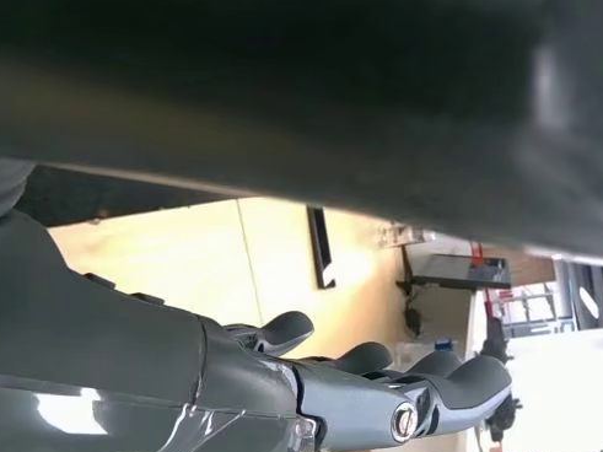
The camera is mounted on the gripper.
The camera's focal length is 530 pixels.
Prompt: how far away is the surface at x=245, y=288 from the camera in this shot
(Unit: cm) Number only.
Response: 68.2

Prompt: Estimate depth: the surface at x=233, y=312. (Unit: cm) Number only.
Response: 64.9

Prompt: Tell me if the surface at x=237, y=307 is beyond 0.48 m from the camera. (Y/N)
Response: Y.

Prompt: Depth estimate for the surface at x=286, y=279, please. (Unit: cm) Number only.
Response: 80.0

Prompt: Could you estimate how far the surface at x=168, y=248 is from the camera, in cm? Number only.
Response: 55.8

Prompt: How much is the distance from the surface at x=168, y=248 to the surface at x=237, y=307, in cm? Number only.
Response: 13.8

